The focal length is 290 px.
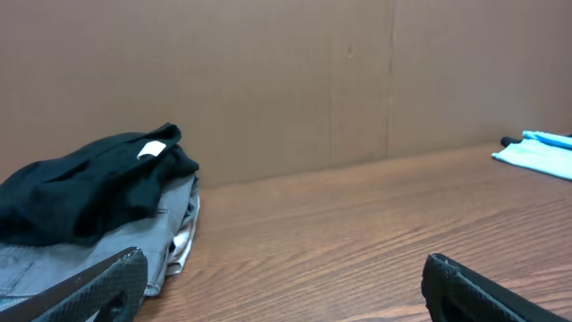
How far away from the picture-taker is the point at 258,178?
645 millimetres

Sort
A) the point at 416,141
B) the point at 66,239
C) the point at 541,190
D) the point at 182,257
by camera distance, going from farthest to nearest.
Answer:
the point at 416,141
the point at 541,190
the point at 182,257
the point at 66,239

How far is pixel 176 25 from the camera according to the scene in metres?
0.496

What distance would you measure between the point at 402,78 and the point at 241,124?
366 millimetres

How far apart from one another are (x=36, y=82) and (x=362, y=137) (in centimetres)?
62.7

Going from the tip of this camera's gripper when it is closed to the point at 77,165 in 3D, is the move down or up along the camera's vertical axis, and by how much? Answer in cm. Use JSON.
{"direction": "up", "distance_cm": 2.9}

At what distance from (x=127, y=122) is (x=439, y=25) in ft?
2.170

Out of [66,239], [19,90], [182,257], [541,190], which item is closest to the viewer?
[66,239]

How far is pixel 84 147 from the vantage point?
442mm

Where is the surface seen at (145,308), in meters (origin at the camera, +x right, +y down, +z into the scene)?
(-0.169, 0.175, 0.343)

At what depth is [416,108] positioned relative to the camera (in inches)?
26.56

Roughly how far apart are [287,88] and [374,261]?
0.361 m

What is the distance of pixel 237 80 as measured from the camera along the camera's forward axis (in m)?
0.555

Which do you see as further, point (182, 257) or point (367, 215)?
point (367, 215)

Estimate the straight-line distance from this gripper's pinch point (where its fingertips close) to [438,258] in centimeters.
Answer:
4.8

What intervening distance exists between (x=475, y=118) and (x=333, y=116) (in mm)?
384

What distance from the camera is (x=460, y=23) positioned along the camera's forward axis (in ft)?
2.032

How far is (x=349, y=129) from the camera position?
651 millimetres

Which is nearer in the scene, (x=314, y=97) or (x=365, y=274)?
(x=365, y=274)

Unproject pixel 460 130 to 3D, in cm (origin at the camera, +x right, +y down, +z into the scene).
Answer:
(43.6, -7.9, 72.5)

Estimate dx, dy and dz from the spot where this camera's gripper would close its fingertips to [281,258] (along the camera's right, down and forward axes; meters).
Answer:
(-0.008, 0.102, 0.311)

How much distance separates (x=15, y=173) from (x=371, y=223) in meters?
0.503

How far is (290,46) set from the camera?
553 millimetres

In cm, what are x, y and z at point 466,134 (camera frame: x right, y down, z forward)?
(45.8, -6.8, 73.4)

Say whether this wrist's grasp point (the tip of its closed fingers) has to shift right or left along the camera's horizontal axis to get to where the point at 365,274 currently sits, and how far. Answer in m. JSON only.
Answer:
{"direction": "right", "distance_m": 0.101}

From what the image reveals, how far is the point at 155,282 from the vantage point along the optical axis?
31.7cm

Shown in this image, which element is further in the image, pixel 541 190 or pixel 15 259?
pixel 541 190
